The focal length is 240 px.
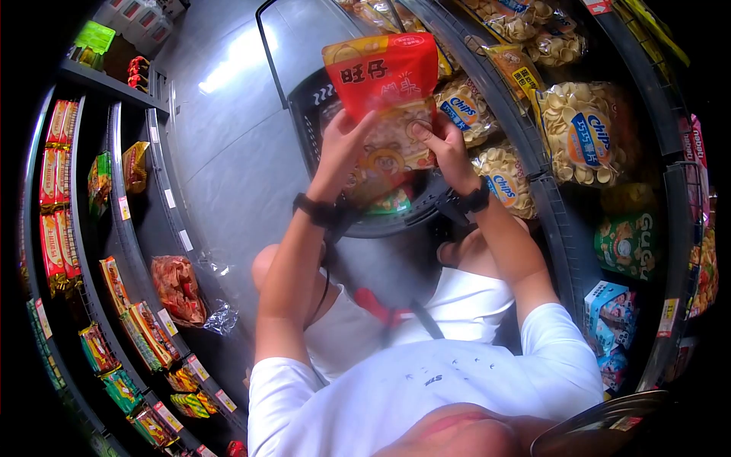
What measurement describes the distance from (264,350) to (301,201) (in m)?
0.231

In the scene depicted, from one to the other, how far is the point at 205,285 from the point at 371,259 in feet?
2.344

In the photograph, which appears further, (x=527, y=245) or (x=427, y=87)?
(x=527, y=245)

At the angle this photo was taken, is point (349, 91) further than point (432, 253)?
No

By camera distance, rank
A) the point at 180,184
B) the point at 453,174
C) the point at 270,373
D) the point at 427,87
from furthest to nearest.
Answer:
1. the point at 180,184
2. the point at 453,174
3. the point at 427,87
4. the point at 270,373

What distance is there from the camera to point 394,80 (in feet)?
0.943

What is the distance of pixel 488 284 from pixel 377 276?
53.8 centimetres

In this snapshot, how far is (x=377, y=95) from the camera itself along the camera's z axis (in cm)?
30.6

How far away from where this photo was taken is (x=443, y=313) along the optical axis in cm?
52.2

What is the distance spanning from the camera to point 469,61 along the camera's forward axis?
1.329ft

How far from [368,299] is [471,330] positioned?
526 mm

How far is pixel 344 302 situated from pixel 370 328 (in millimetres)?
93

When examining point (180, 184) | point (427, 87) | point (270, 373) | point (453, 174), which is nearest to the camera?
point (270, 373)

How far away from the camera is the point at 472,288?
0.488 meters

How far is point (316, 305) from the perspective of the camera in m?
0.404

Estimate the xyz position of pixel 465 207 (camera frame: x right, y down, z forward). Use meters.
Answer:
(0.151, -0.043, 0.383)

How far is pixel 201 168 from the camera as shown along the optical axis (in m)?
0.863

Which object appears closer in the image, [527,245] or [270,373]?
[270,373]

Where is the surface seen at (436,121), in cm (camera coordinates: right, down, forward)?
(9.6, -17.9, 34.2)

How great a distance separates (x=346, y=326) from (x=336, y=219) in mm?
246

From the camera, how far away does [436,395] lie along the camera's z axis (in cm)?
23.2

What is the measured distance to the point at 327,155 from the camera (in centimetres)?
33.3

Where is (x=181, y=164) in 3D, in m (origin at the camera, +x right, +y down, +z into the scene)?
(-1.006, -0.345, 0.851)
